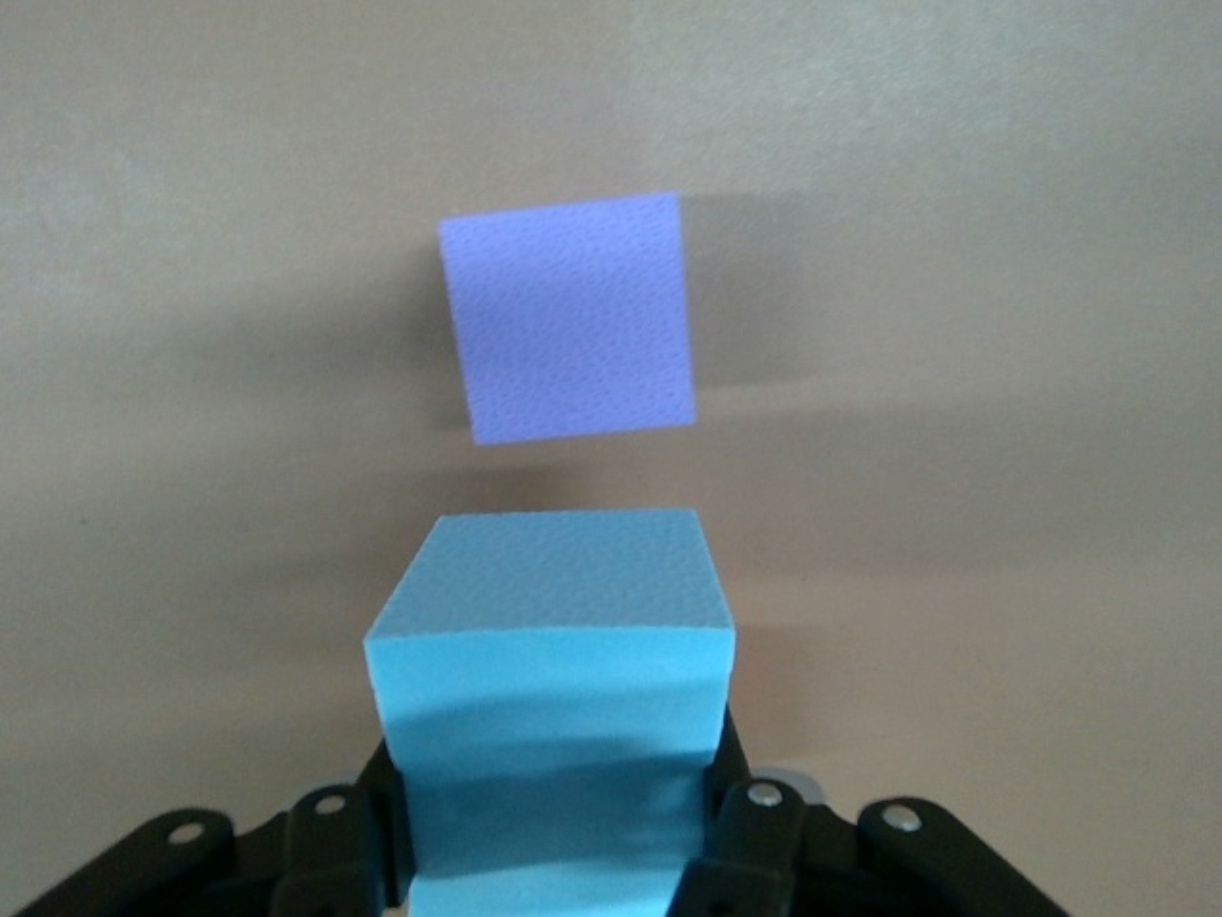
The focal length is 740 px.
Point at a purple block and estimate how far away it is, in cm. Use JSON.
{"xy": [568, 316], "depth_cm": 18.6}
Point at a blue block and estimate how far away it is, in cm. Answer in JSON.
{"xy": [554, 669], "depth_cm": 12.1}
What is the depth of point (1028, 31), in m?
0.217
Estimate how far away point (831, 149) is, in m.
0.229
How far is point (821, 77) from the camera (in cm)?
22.2
